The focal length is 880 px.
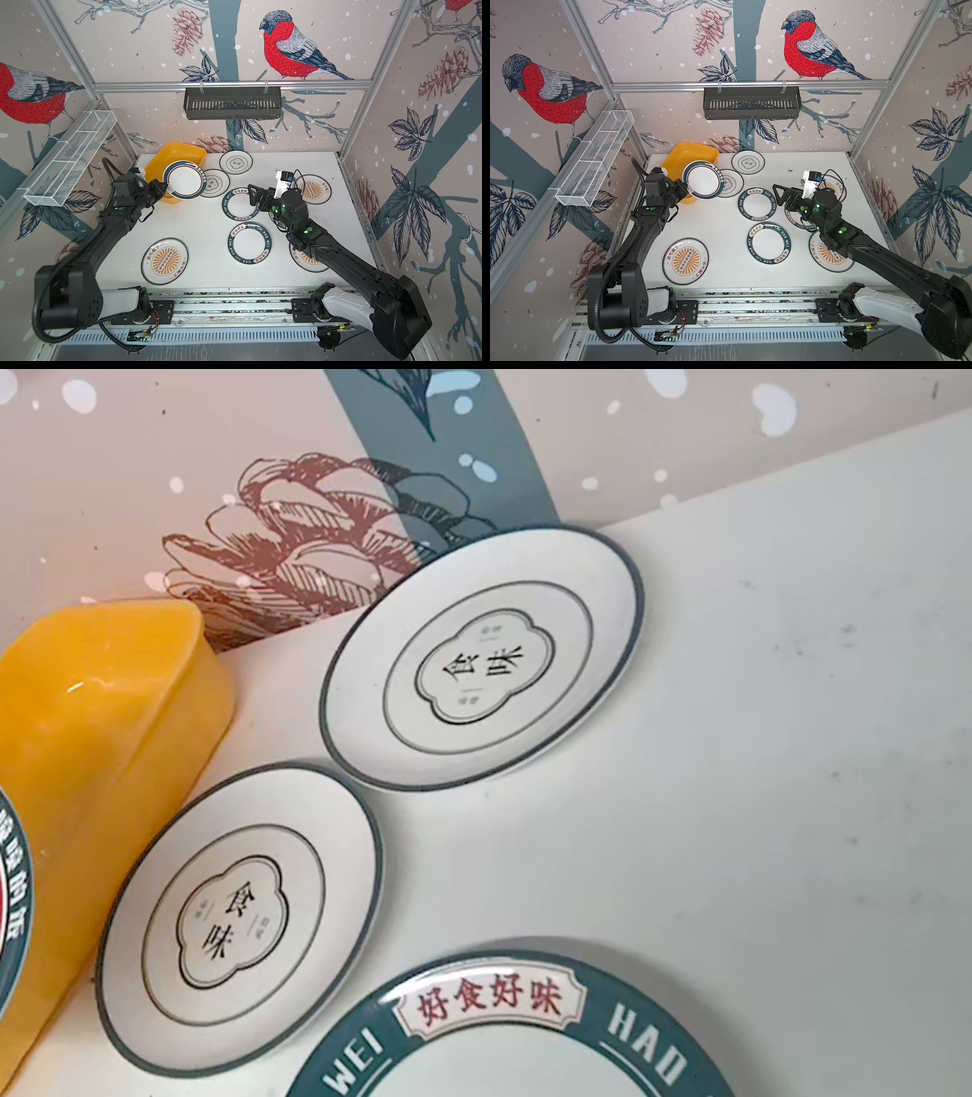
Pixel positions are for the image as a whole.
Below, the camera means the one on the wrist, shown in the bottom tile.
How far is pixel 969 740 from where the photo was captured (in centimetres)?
39.4

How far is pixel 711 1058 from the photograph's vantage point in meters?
0.330

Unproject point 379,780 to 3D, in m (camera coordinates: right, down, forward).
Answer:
(-0.058, 0.024, 0.483)

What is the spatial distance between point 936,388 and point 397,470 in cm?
26.0

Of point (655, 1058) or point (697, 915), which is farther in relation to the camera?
point (697, 915)

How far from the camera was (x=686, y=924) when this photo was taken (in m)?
0.383

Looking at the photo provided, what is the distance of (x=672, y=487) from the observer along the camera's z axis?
55.4cm

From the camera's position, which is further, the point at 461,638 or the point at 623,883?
the point at 461,638

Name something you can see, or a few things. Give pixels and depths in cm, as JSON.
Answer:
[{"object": "flower-emblem plate", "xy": [241, 920], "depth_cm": 46.2}]

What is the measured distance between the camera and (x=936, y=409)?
1.704 ft

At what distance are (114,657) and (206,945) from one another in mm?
273

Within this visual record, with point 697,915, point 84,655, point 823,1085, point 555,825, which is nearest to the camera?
point 823,1085

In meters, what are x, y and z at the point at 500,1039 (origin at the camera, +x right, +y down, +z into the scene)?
(0.003, 0.114, 0.371)

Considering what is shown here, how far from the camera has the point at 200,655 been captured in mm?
531

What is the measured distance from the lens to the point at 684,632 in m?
0.481

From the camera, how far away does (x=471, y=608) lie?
21.54 inches

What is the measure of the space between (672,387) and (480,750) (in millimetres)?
205

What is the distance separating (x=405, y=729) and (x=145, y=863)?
17.2 centimetres
